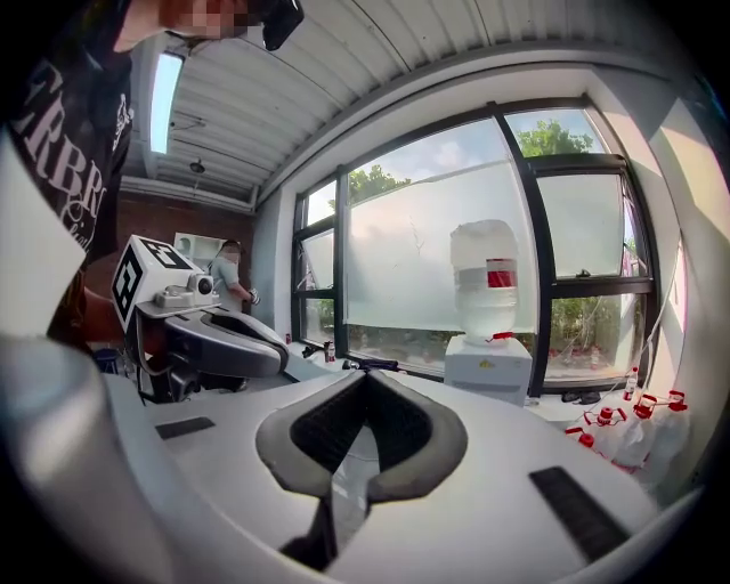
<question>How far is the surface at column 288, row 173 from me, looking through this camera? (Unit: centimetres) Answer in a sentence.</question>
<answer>The depth of the surface at column 288, row 173 is 202.6 cm.</answer>
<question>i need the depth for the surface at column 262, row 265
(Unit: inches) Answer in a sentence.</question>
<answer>In camera coordinates, the surface at column 262, row 265 has a depth of 95.8 in.</answer>
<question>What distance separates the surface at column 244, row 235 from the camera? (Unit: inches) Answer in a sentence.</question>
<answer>The estimated depth of the surface at column 244, row 235 from the camera is 105.5 in.</answer>
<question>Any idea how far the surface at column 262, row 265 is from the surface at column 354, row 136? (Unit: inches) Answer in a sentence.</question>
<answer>The distance from the surface at column 262, row 265 to the surface at column 354, row 136 is 84.5 in.</answer>
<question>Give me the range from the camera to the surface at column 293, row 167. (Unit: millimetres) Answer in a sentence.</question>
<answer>From the viewpoint of this photo, the surface at column 293, row 167 is 1900 mm away.</answer>
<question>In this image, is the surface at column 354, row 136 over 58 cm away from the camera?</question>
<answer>yes</answer>
